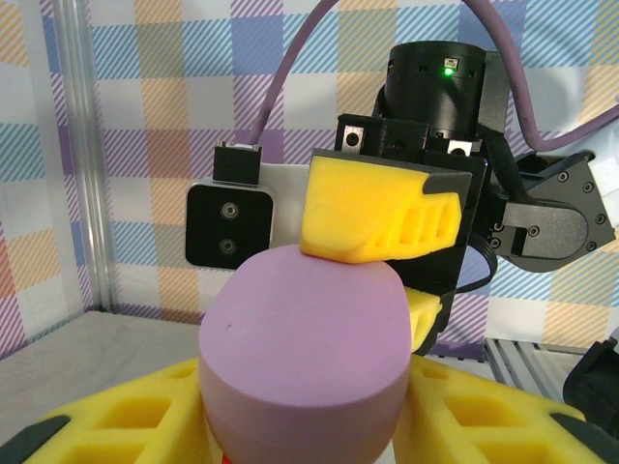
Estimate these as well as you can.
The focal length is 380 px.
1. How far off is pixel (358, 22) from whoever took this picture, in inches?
22.6 inches
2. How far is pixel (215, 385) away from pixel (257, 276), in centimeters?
2.7 centimeters
